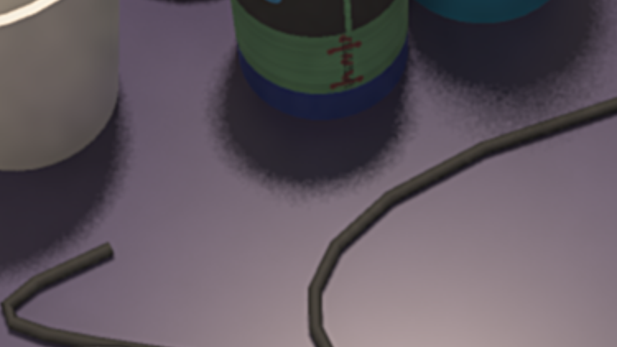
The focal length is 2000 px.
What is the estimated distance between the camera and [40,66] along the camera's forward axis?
1.853 ft

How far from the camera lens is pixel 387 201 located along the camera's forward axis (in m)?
0.603

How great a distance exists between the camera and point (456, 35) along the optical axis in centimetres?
63.9

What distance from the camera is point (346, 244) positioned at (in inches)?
23.54

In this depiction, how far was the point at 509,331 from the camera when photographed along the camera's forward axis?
1.914 feet

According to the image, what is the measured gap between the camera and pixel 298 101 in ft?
2.025

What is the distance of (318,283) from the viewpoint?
59.0cm
